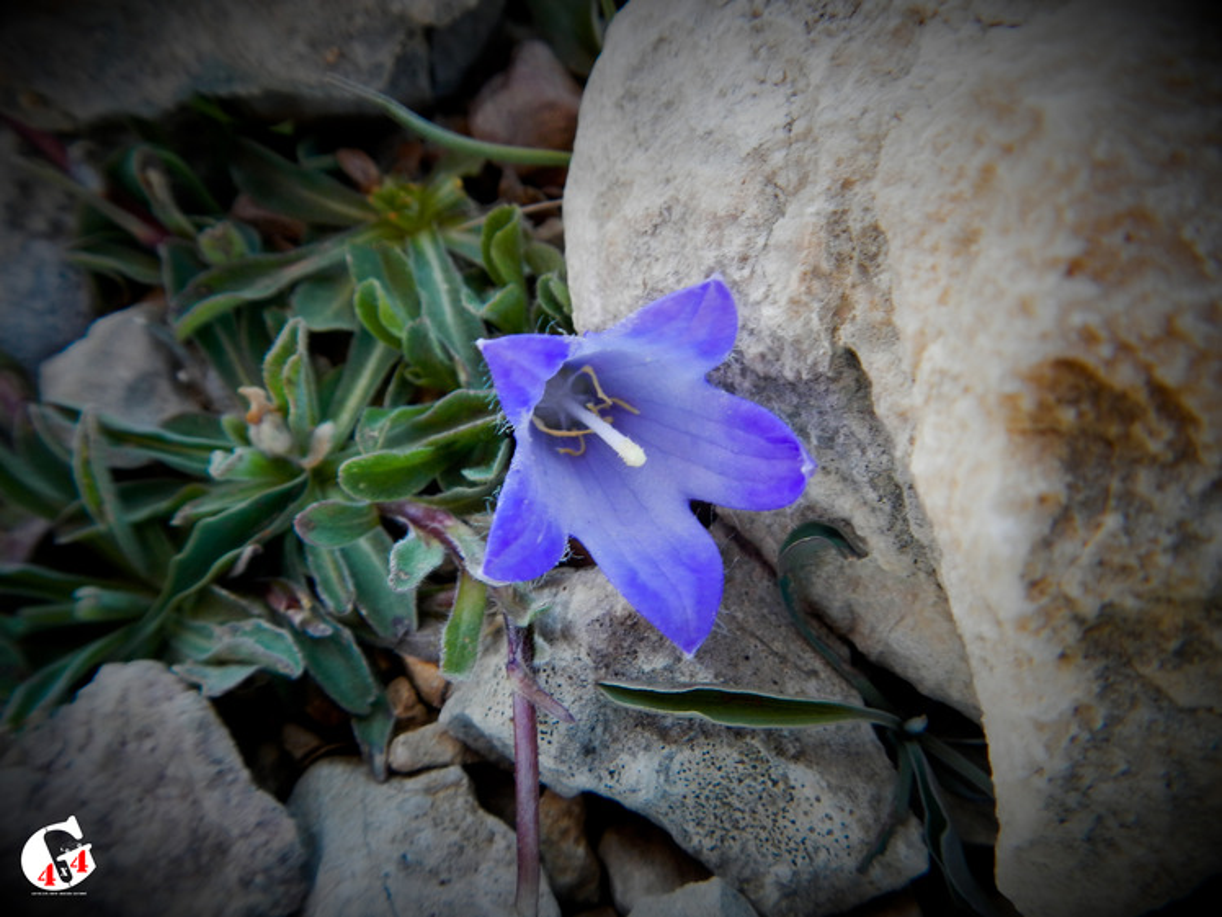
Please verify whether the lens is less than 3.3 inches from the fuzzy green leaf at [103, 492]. nope
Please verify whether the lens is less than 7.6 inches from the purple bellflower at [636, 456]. yep
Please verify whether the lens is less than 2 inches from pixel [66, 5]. nope
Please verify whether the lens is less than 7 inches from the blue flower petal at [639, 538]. yep
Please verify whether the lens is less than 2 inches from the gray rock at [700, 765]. nope
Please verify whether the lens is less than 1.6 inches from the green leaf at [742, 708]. nope
